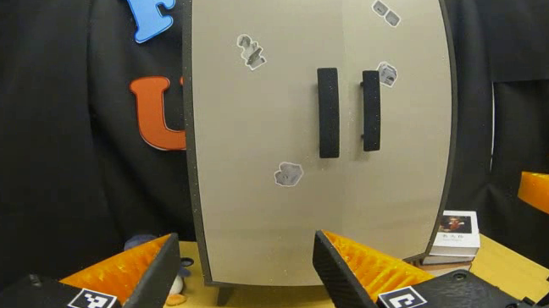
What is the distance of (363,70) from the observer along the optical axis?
40.8cm

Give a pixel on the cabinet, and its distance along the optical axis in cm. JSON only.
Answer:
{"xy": [319, 89], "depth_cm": 39.6}

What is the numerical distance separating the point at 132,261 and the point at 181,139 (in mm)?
887

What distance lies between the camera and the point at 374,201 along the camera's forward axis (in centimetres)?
47.5

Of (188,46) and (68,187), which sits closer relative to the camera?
(188,46)

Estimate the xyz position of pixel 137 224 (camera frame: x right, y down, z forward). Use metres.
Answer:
(-0.570, 0.364, 1.022)

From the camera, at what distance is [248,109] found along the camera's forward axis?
40.5 cm

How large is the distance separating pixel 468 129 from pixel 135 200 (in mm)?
1392

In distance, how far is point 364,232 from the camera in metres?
0.491

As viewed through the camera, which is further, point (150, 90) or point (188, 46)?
point (150, 90)

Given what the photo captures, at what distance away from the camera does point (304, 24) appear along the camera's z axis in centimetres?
37.8

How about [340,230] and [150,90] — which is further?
[150,90]

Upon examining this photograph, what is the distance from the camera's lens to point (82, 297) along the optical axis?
0.202 feet

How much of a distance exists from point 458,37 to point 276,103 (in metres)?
0.943

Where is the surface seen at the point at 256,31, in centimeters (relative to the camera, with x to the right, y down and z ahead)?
(-2.5, -21.2, 37.5)

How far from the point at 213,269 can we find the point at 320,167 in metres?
0.302

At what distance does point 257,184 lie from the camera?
1.435 feet

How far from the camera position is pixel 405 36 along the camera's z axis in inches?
15.76
